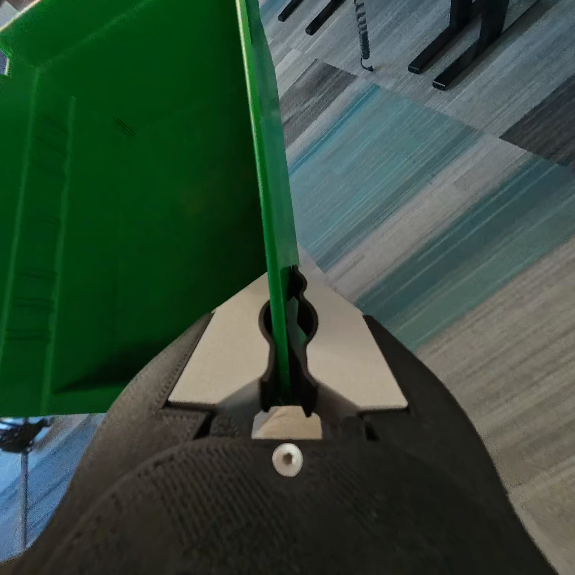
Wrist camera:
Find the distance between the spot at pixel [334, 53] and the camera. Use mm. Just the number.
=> 1680
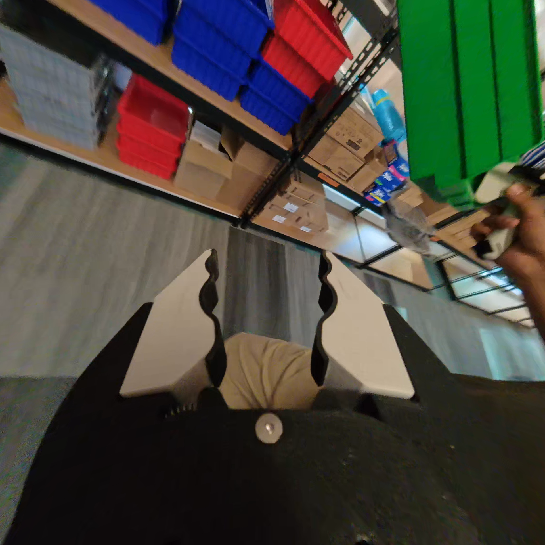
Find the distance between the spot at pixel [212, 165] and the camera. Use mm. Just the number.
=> 1106
